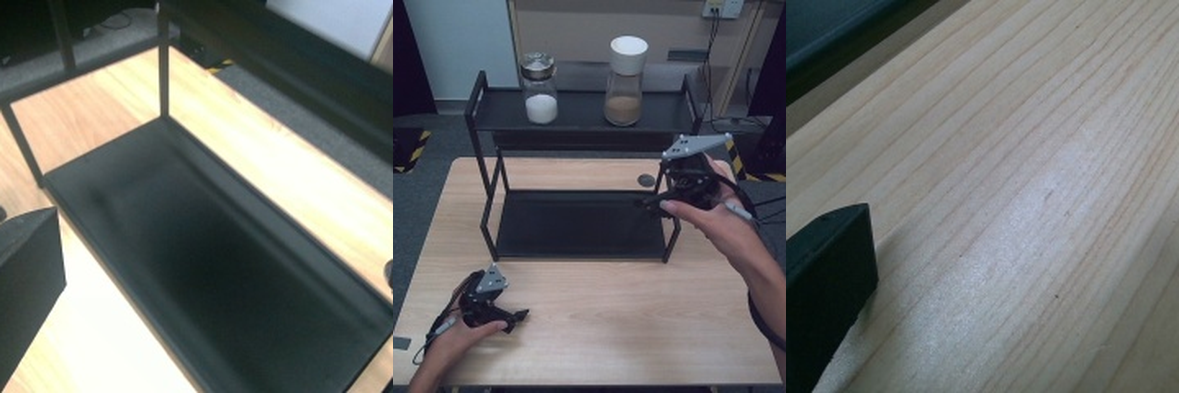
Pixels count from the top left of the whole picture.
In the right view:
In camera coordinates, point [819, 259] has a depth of 6.9 centimeters.
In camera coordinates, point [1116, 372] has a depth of 10.4 centimeters.
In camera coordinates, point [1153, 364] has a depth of 10.4 centimeters.
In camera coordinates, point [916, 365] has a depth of 11.0 centimeters.
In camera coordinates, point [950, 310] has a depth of 11.9 centimeters.
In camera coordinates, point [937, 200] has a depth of 13.4 centimeters.
